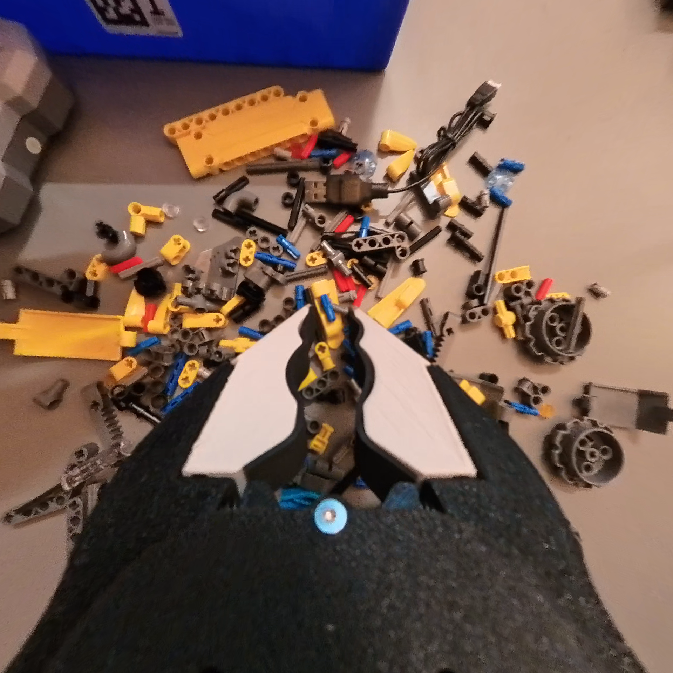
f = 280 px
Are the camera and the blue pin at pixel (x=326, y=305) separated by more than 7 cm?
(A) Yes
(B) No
A
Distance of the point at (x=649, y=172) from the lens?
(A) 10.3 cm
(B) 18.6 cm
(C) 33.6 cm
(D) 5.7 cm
B
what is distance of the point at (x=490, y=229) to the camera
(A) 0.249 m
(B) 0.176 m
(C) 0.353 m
B
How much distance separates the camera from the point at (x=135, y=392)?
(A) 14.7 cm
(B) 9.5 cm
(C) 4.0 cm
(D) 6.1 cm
A
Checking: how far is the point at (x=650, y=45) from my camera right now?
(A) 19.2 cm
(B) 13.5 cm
A
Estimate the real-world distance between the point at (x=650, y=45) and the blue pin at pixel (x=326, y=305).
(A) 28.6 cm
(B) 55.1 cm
A
